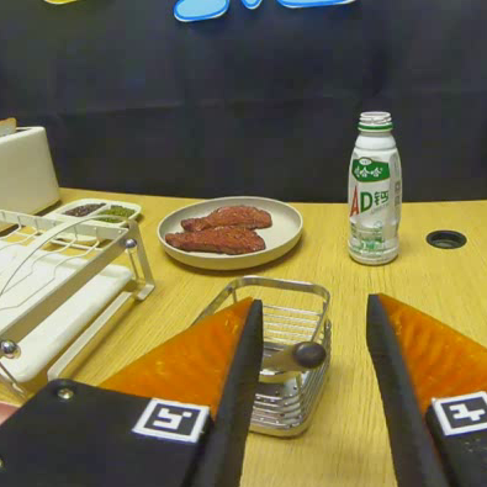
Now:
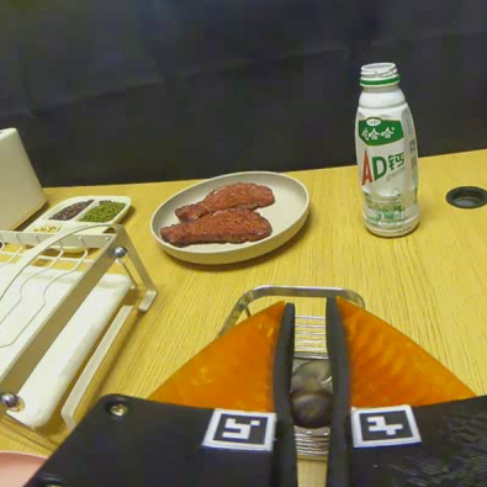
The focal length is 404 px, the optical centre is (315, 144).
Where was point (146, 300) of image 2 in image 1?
[144, 291]
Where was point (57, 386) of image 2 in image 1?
[49, 350]
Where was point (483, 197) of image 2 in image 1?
[460, 241]
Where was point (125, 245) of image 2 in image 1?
[135, 239]
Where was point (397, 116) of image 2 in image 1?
[386, 158]
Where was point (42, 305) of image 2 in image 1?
[49, 280]
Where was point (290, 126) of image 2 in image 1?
[295, 160]
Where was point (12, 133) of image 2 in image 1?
[40, 131]
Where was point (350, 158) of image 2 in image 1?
[343, 194]
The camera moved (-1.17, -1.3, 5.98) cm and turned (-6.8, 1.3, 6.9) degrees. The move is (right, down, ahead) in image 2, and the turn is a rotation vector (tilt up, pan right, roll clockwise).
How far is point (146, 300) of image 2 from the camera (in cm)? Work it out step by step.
Match in image 1: (144, 291)
Lens distortion: too large to triangulate
Estimated depth ≈ 34.3 cm
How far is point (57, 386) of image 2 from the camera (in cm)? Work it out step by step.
Match in image 1: (49, 350)
Lens distortion: too large to triangulate
Estimated depth ≈ 19.6 cm
